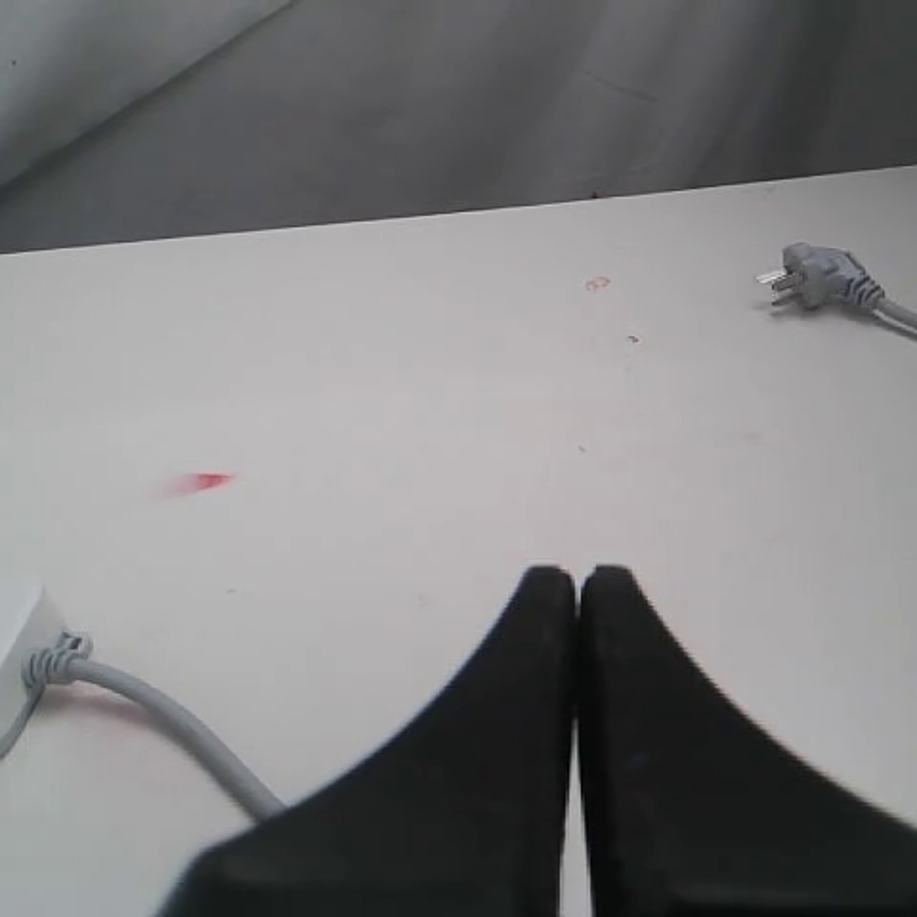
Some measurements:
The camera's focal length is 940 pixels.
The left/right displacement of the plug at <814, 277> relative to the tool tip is 138 mm to the right.
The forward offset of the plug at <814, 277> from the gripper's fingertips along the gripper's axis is 399 mm.
